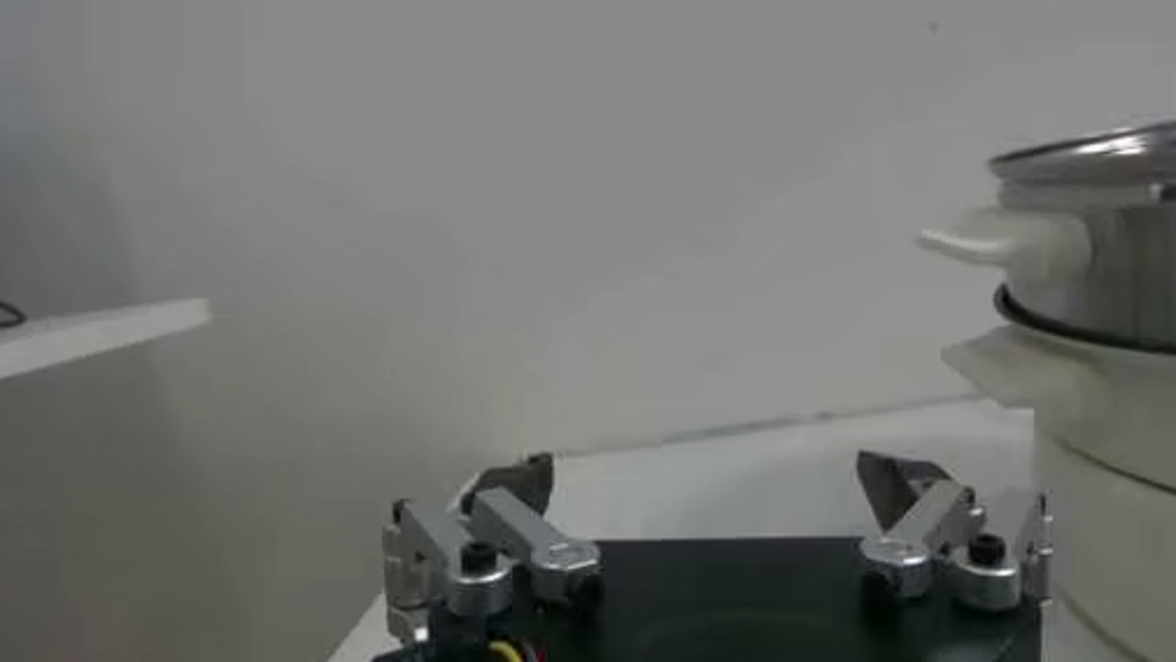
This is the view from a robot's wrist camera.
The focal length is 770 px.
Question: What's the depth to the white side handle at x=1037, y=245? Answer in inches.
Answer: around 11.9 in

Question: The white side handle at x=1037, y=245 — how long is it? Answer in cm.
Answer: around 7.5 cm

